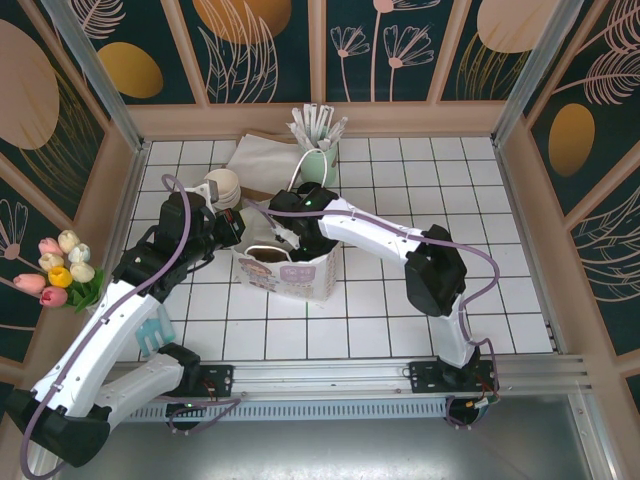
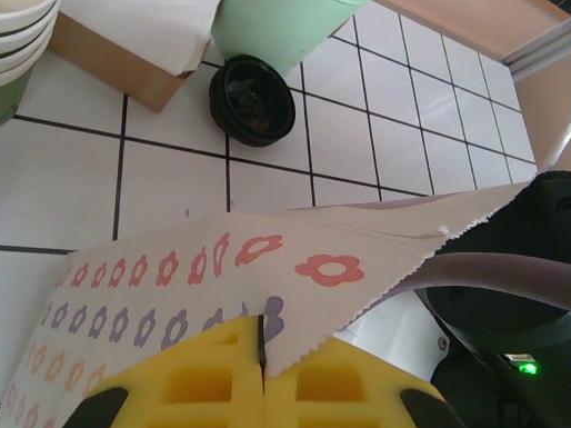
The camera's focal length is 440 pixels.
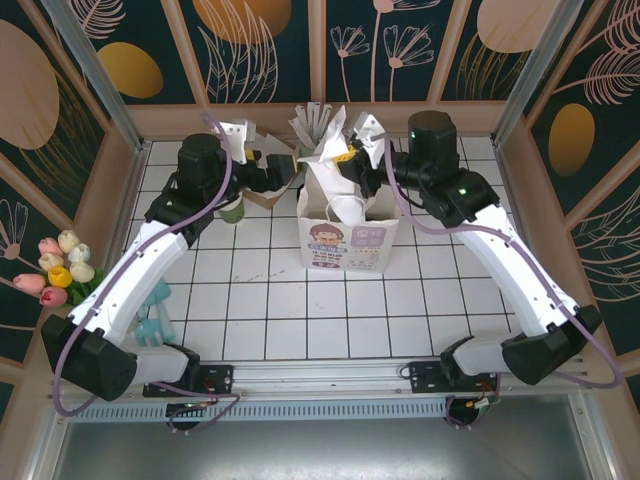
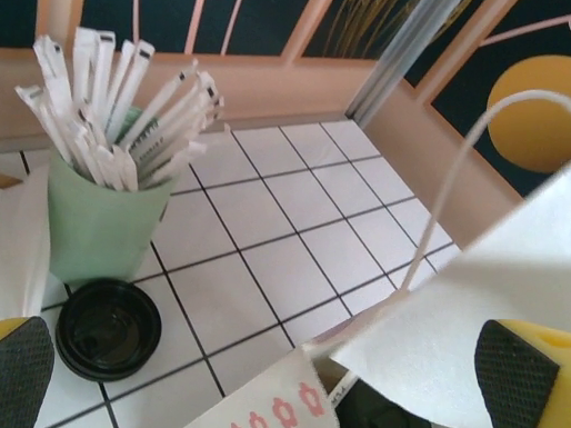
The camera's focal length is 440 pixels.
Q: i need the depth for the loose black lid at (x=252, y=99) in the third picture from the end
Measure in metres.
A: 0.441
